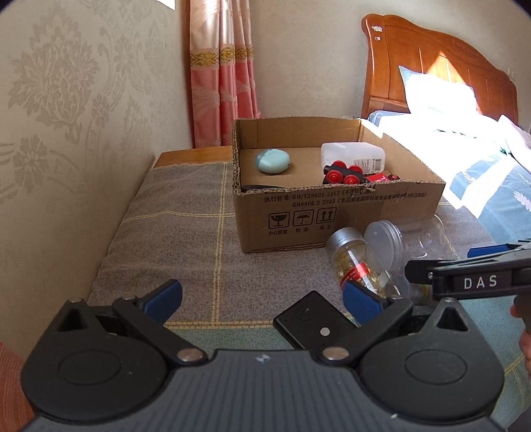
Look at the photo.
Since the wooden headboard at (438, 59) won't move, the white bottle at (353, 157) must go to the right in the image to meet it.
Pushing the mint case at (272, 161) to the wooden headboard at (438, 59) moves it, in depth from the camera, farther
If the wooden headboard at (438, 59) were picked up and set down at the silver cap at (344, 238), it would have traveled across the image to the left.
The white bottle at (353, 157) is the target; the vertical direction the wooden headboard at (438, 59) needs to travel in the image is down.
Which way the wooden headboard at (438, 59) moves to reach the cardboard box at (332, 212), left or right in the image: left.
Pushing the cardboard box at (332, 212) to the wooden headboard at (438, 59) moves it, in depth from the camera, farther
